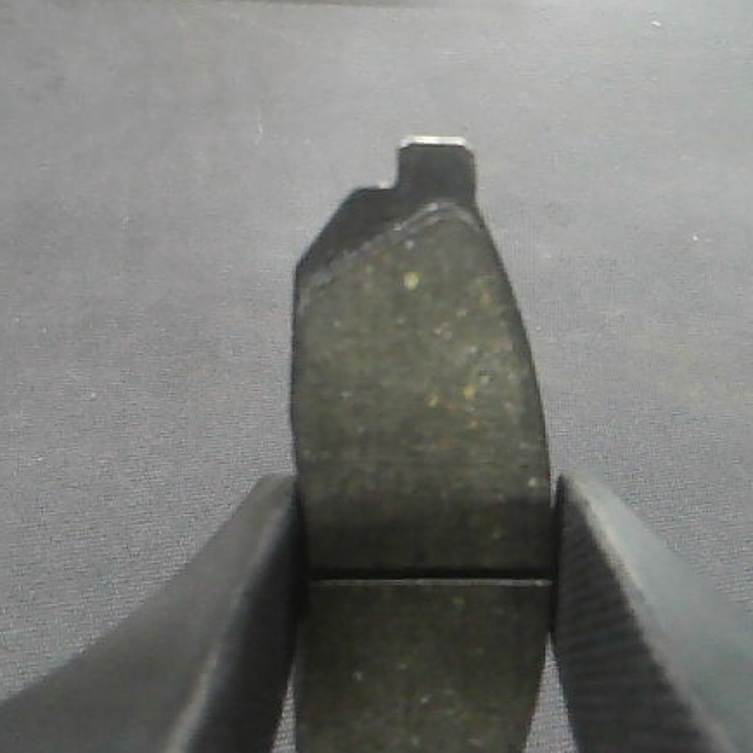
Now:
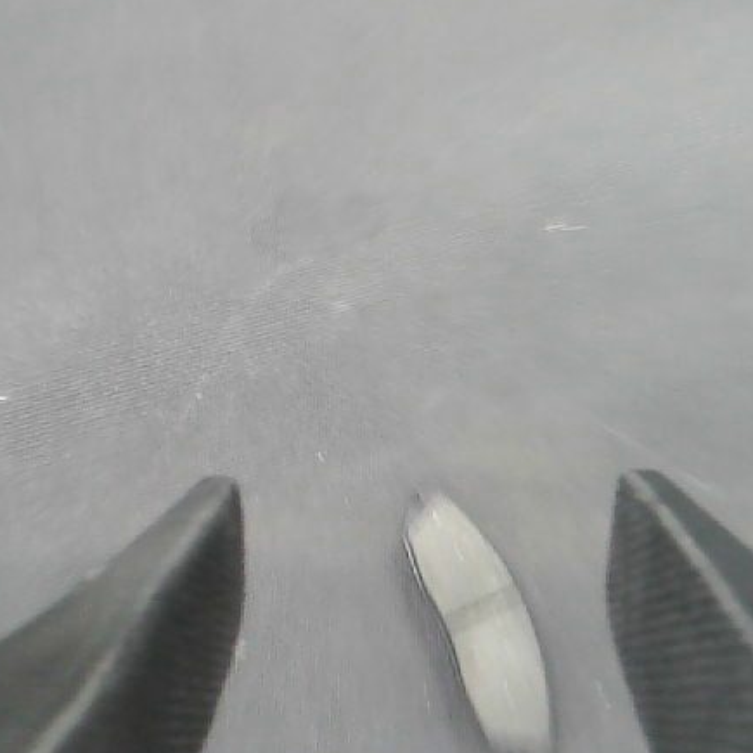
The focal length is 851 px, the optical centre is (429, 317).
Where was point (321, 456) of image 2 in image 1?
[542, 327]
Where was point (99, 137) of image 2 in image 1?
[376, 145]
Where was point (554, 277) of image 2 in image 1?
[705, 261]
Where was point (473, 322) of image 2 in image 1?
[647, 275]
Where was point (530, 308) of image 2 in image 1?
[689, 275]
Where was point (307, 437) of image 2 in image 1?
[531, 316]
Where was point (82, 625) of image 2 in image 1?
on the gripper
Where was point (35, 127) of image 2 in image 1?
[332, 133]
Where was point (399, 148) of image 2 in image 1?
[586, 179]
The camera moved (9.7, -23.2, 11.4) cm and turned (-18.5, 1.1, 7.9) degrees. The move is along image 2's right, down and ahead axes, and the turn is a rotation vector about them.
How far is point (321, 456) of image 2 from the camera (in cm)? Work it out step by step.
Same point in image 1: (542, 327)
Lens distortion: small
Corrected for the turn = (542, 327) rotated by (18.5, -1.1, -7.9) degrees = (511, 29)
Parallax in y = 29 - 456 = -427 px
Pixels from centre = 29 - 317 = -288 px
Depth = (focal length · move down - pixels from centre · move ahead) / parallax = (851 · (-23.2) - (-288) · 11.4) / (-427) = (-19743.2 - (-3283.2)) / (-427) = -16460 / (-427) = 38.5 cm
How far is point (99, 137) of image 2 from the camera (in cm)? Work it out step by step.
Same point in image 1: (376, 145)
Lens distortion: small
Corrected for the turn = (376, 145) rotated by (18.5, -1.1, -7.9) degrees = (305, -160)
Parallax in y = -160 - 137 = -297 px
Pixels from centre = -160 - 317 = -477 px
Depth = (focal length · move down - pixels from centre · move ahead) / parallax = (851 · (-23.2) - (-477) · 11.4) / (-297) = (-19743.2 - (-5437.8)) / (-297) = -14305.4 / (-297) = 48.2 cm
